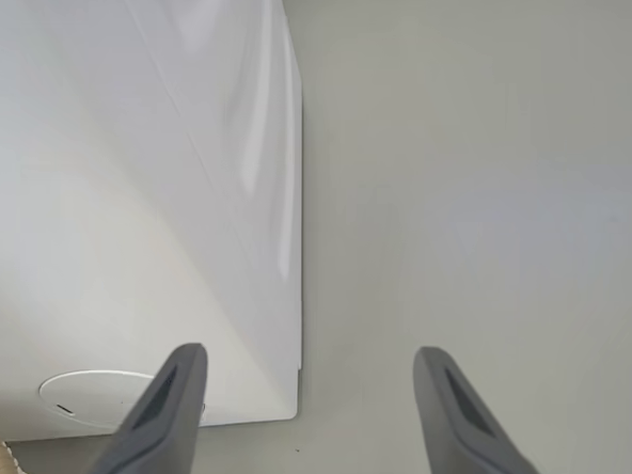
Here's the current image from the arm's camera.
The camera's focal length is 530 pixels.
Input: Work out how far pixel (233, 301) is from the camera's viewpoint. No need to be exact.
Output: Approximately 12 in.
Input: Estimate depth: pixel (225, 424). No need to be exact.
Output: The depth is 15 in.
Input: In this picture, how far from the camera is pixel (625, 119)? No need to be exact.
Output: Roughly 21 in from the viewpoint.
Input: which is deeper pixel (190, 261) or pixel (410, 93)
Output: Pixel (410, 93), by depth.
Input: In terms of distance to the camera, which is greater: pixel (34, 65) or pixel (168, 469)?
Output: Pixel (34, 65), by depth.
Input: Estimate the distance that separates pixel (410, 93) and pixel (225, 424). No need to be exact.
Output: Somewhere around 17 in.
